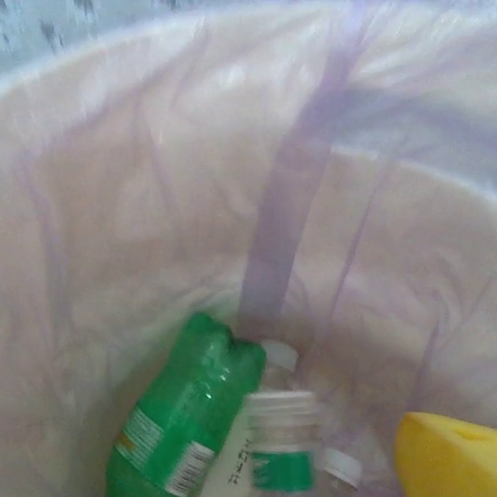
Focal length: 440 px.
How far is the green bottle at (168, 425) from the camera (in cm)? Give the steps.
Real size ≈ 5.6 cm
Edge pixels: (135, 405), (215, 454)
Apparent size = sqrt((215 - 135)^2 + (454 - 405)^2) = 94 px
Depth = focal length * real size / apparent size = 440 * 5.6 / 94 = 26.2 cm
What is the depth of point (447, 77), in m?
0.118
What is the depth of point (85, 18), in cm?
27.7
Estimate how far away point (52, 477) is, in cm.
22.8
